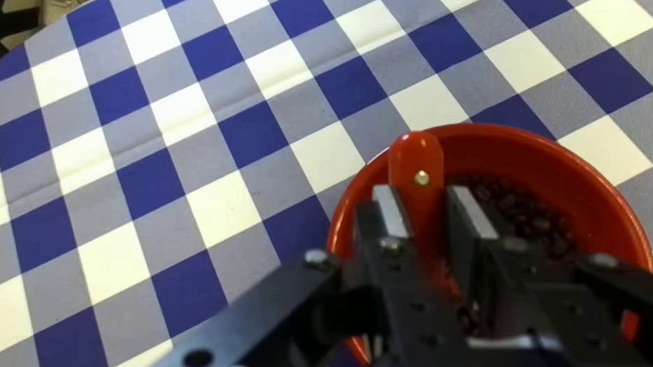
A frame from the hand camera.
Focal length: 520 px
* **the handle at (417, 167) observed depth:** 16.7 cm
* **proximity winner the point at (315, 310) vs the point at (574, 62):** The point at (315, 310)
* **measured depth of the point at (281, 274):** 11.4 cm
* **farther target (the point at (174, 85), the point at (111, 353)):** The point at (174, 85)
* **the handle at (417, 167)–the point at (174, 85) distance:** 29.1 cm
